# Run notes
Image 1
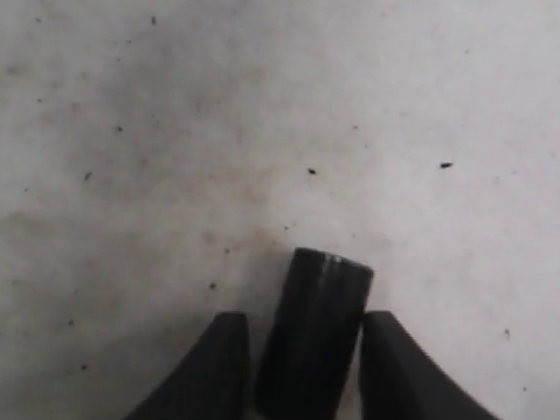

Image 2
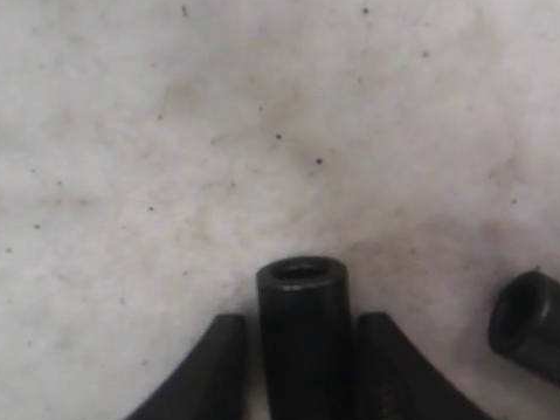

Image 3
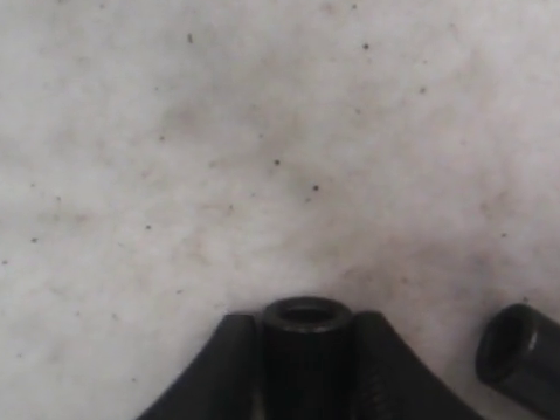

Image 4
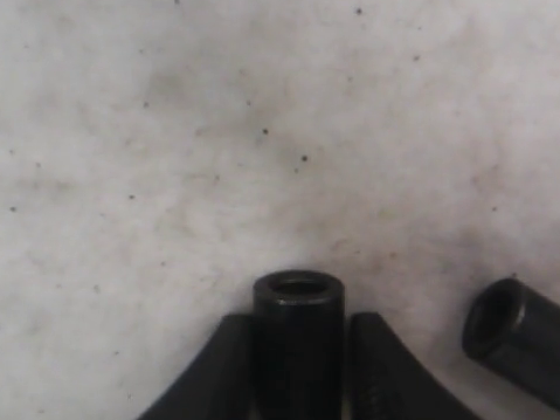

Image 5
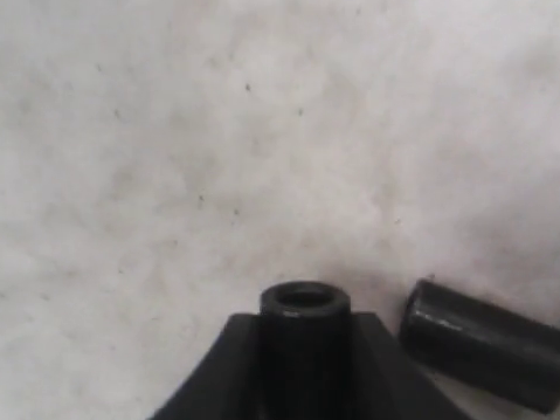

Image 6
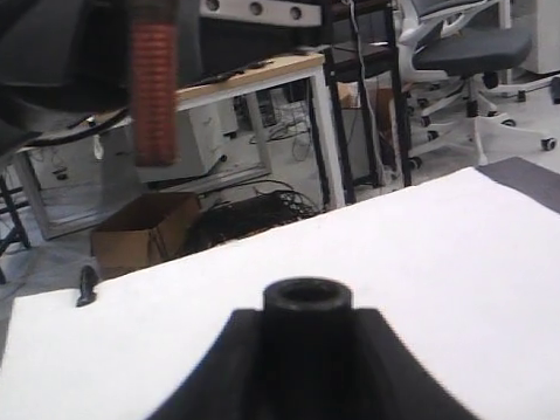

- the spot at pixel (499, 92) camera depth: 309 centimeters
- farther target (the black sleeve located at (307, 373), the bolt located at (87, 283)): the bolt
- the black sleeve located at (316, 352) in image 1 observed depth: 11 centimeters
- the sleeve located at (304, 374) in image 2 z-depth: 11 centimeters
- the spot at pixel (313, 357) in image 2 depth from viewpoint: 11 centimeters
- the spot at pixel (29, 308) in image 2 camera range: 12 centimeters
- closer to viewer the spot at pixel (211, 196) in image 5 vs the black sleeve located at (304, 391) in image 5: the black sleeve located at (304, 391) in image 5
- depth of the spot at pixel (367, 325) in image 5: 11 centimeters
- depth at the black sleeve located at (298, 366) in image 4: 11 centimeters
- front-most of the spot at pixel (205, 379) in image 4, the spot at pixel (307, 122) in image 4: the spot at pixel (205, 379) in image 4
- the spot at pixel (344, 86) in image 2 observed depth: 11 centimeters
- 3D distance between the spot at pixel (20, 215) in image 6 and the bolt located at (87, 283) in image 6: 258 centimeters
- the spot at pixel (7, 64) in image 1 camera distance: 12 centimeters
